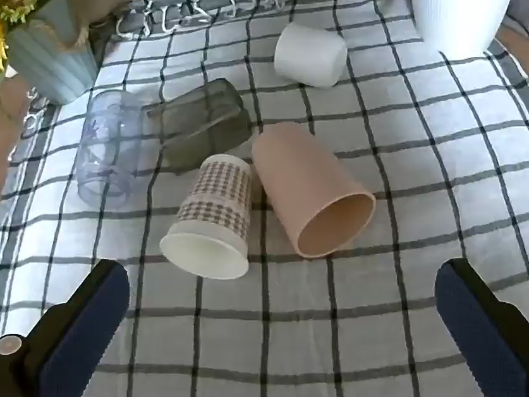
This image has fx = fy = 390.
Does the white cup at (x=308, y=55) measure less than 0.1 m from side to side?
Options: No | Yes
Yes
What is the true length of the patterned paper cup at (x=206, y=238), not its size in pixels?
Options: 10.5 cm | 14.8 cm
10.5 cm
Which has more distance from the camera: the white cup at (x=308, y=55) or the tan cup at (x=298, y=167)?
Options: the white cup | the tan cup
the white cup
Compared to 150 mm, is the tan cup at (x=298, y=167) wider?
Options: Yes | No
No
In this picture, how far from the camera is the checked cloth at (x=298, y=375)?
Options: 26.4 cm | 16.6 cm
26.4 cm
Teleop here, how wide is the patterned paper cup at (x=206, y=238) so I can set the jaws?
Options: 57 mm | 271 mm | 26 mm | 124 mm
57 mm
